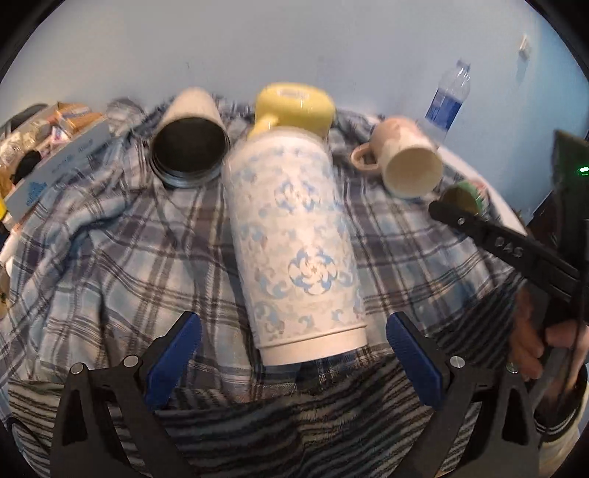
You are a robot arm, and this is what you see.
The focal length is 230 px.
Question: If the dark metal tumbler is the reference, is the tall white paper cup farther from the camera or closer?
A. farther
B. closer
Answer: B.

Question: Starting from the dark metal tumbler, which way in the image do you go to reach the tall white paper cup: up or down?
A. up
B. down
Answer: B.

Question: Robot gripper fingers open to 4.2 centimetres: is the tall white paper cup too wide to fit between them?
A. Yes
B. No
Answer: A.

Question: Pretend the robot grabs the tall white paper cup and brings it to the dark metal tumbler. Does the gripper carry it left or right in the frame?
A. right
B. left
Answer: B.

